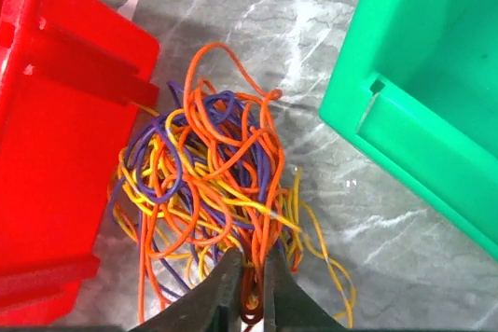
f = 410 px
Left or right: which way must the jaws travel to line up with the angular green bin at (x=491, y=94)?
Answer:
right
How far should the hand move laterally to line up with the glossy red plastic bin at (x=11, y=64) (centimetres)?
Answer:
left: 7.3 centimetres
how far ahead of the gripper tips is the glossy red plastic bin at (x=11, y=64) along its axis
[centimetres]
Answer:
2.9 centimetres
gripper pushed 9.5 centimetres where it points... still short of the angular green bin at (x=491, y=94)? Write 1 for yes and 0 for no.
Answer:
0
